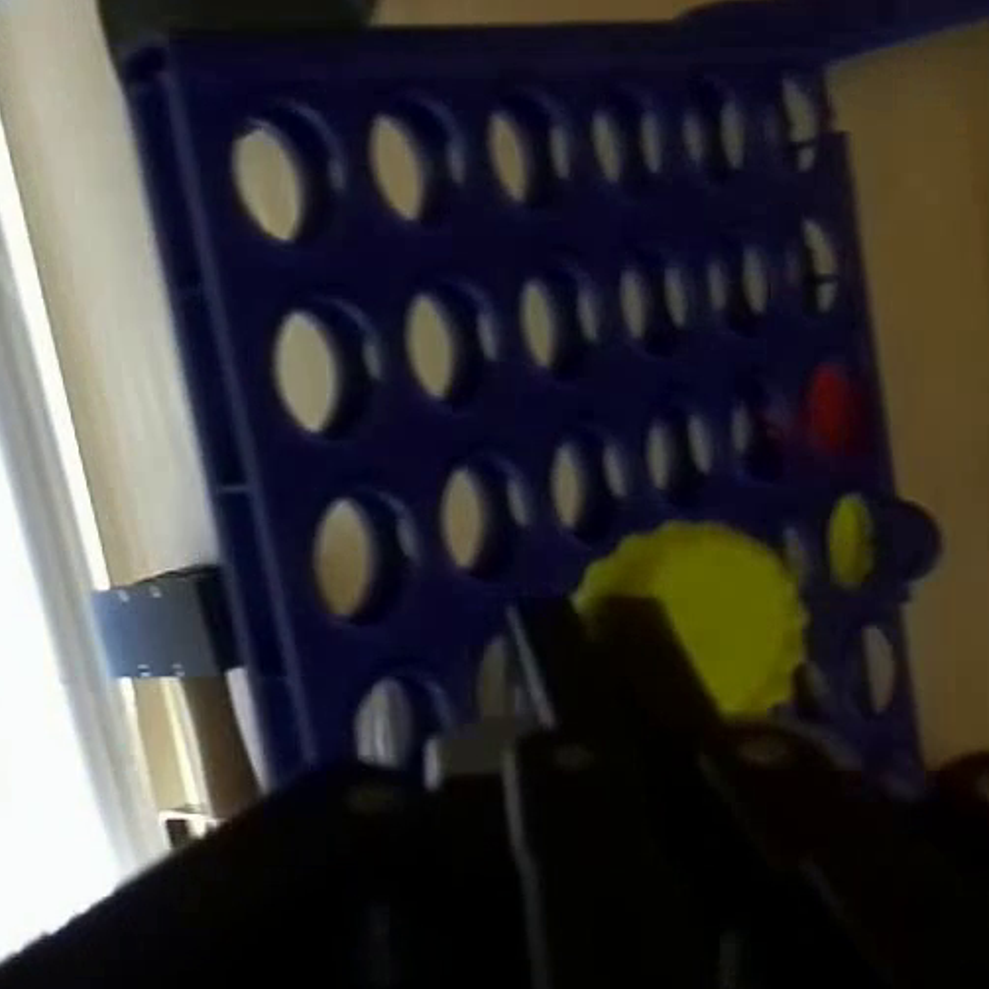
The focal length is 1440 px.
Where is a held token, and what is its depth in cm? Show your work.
Pixel: (728, 610)
Edges: (621, 542), (798, 669)
Span in pixels = √((798 - 621)² + (669 - 542)²) = 218 px
Actual span ≈ 2.6 cm
Depth = focal length × actual span / span in pixels = 1440 × 2.6 / 218 = 17.2 cm
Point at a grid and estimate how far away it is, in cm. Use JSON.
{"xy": [366, 264], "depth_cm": 26.2}
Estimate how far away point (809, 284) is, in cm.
35.7
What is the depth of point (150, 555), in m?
0.740
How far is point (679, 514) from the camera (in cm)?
31.9
